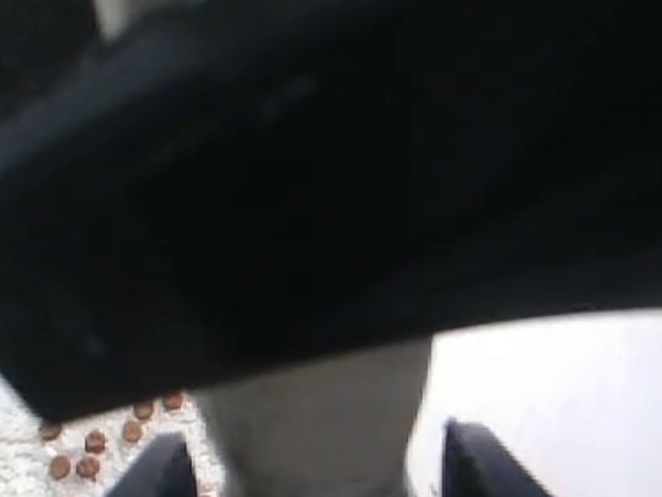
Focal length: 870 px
Input: Which one is more in the foreground, point (535, 412) or point (116, 206)? Answer in a sentence.
Output: I'd say point (116, 206).
Input: Camera-to-point (345, 36) range in millimetres? No need to be exact. Answer in a sentence.
Output: The depth is 68 mm.
Input: Let me know the depth of point (288, 105). (Unit: millimetres) No need to be exact. Answer in a sentence.
Output: Point (288, 105) sits about 71 mm away.
Input: Depth reading at point (7, 295) in millimetres? No need to be exact. Tell me briefly.
Output: About 80 mm.
Input: how far away is point (7, 295) from point (535, 412)
(Unit: millimetres) No need to be exact. Tell me briefly.
Output: roughly 304 mm
